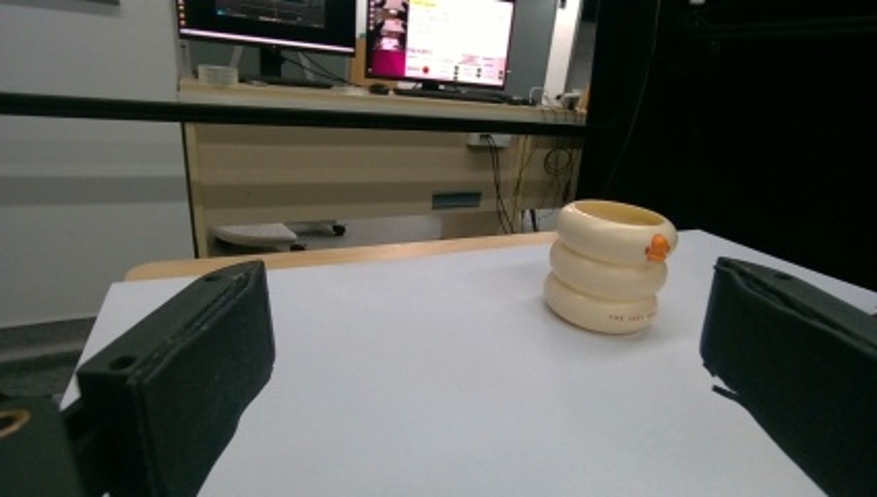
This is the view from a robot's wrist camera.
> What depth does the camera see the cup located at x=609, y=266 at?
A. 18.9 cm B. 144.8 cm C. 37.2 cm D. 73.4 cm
C
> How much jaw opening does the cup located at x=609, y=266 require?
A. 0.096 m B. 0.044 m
A
